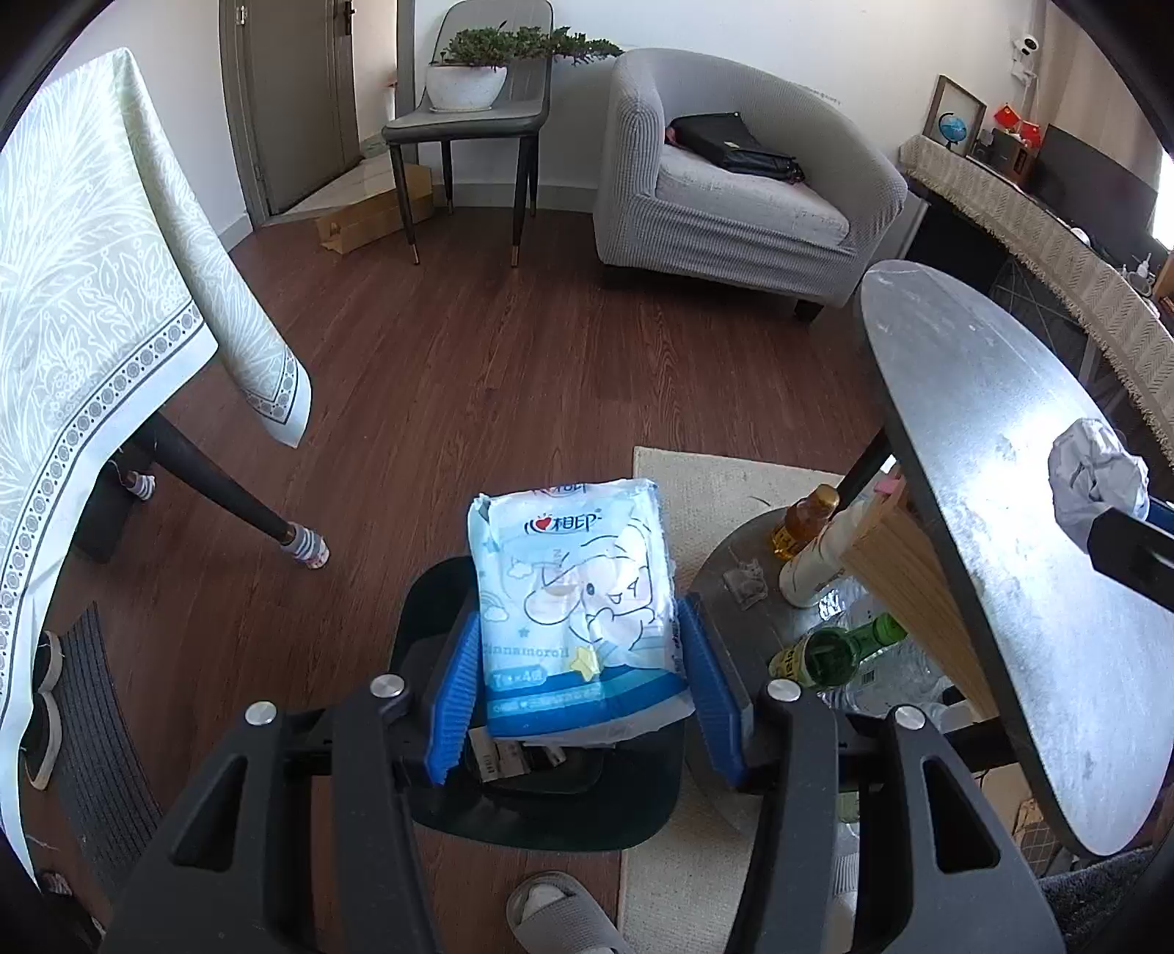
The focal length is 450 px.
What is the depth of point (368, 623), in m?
0.578
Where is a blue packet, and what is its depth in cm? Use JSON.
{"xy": [580, 643], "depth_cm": 10.4}
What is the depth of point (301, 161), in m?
1.423
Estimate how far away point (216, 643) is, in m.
0.511
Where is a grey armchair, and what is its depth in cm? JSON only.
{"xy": [674, 213], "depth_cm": 83.0}
